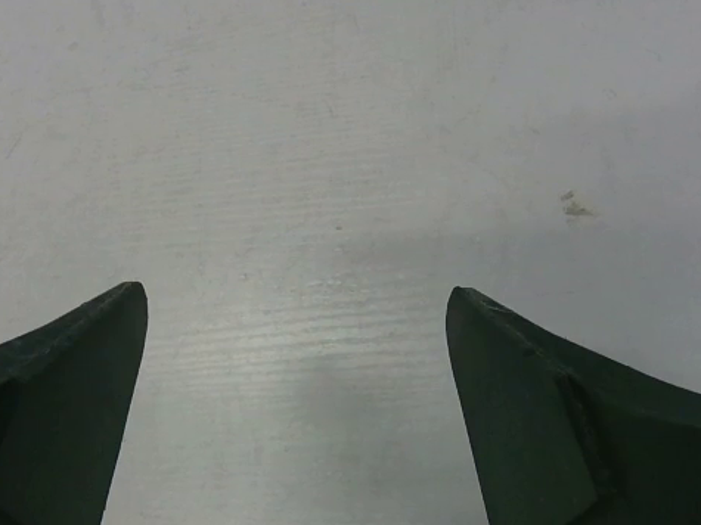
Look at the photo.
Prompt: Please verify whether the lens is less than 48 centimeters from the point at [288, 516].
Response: yes

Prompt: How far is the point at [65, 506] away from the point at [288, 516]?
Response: 12.9 centimeters

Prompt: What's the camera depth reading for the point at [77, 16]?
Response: 29.5 centimeters

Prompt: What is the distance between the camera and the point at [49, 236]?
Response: 26.5 centimeters

